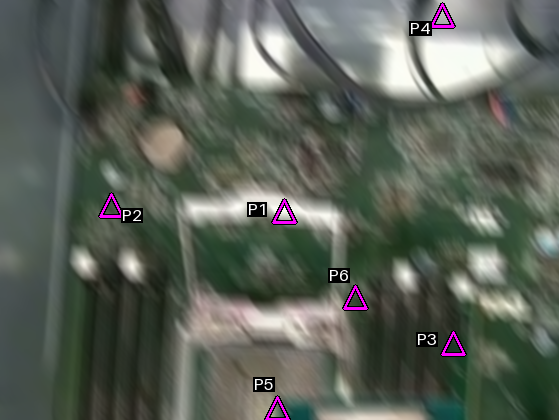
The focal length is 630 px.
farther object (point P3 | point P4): Point P4
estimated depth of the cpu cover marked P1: 26.4 centimetres
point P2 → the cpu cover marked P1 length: 8.0 centimetres
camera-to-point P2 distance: 28.8 centimetres
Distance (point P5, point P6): 5.8 centimetres
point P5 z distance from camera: 26.9 centimetres
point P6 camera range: 27.4 centimetres
